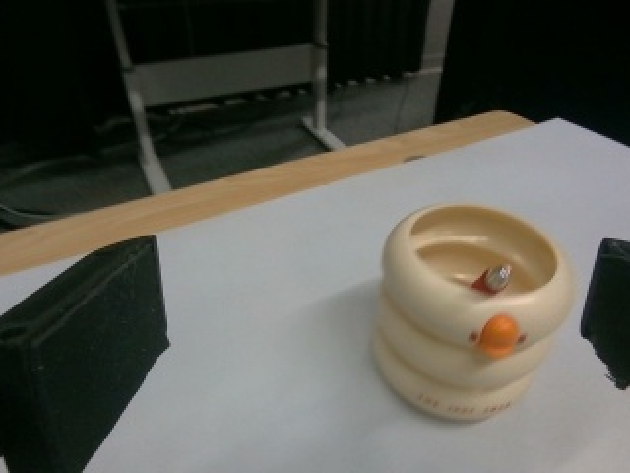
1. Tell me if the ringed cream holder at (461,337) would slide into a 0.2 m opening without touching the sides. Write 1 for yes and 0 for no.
1
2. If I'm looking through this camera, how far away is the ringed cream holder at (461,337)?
205 mm.
